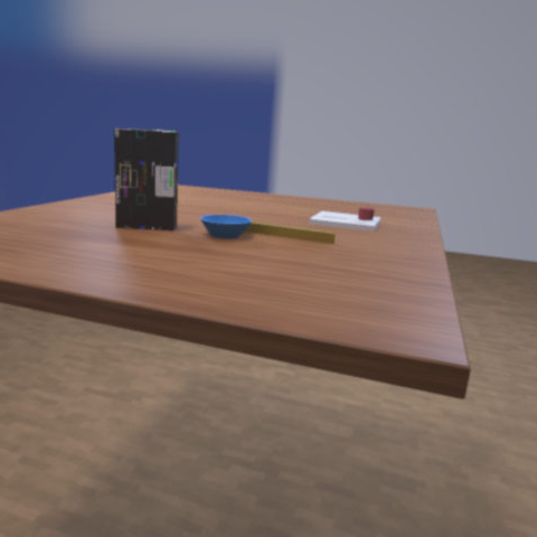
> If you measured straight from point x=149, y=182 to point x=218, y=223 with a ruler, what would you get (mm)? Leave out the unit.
143
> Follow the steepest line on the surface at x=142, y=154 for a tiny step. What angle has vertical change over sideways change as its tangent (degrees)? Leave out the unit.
90
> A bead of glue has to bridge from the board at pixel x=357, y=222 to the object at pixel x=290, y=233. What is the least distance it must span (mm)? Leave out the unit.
146
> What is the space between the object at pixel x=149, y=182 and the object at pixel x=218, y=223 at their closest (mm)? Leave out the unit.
47
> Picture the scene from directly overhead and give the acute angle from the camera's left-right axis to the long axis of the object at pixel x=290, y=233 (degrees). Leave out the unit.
20
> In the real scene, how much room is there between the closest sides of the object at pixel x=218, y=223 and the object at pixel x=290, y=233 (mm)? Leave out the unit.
11
